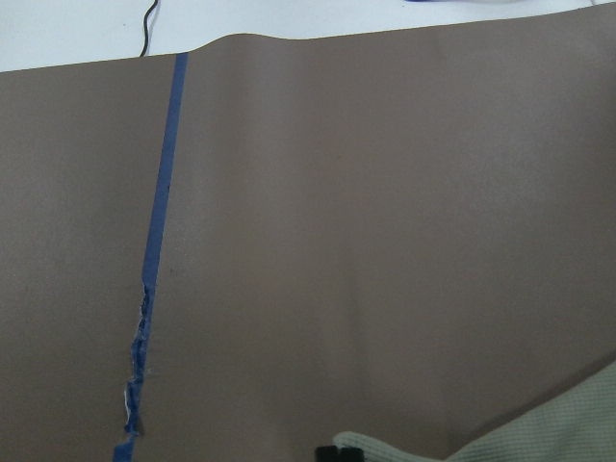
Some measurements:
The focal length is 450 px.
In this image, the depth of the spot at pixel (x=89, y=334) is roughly 10.4 in.
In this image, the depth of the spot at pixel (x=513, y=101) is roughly 12.0 in.
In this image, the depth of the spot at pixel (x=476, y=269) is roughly 10.1 in.
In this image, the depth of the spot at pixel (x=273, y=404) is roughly 9.3 in.
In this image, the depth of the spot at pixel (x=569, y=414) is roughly 8.6 in.
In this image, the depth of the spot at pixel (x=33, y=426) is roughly 9.6 in.
